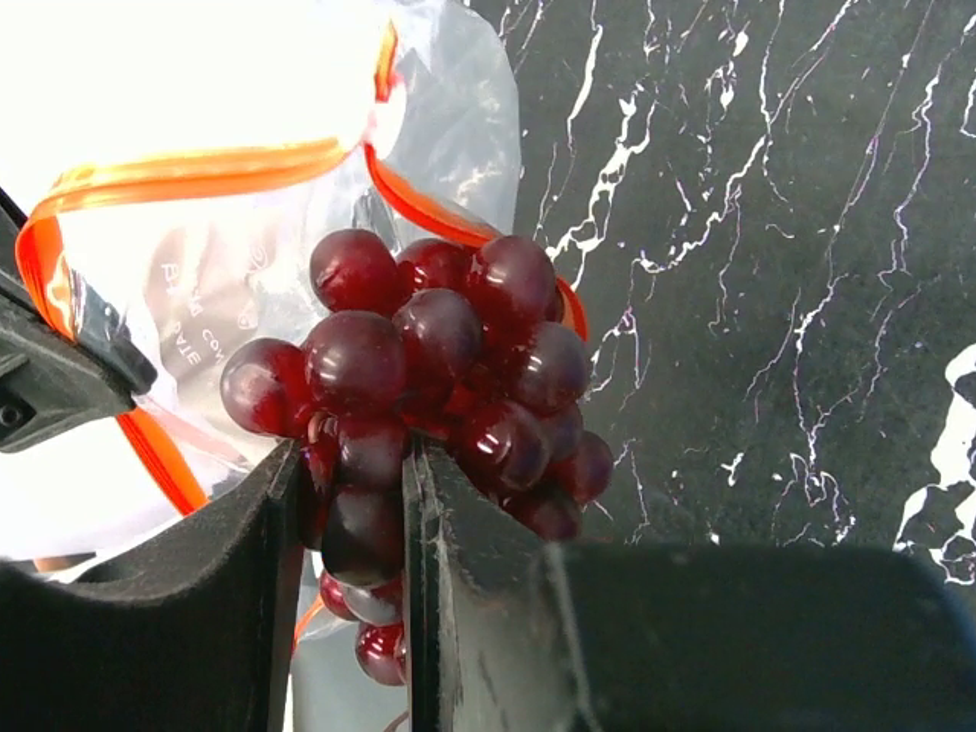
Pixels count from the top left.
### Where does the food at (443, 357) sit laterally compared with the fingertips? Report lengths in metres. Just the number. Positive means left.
-0.018

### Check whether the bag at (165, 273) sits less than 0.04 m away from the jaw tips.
Nope.

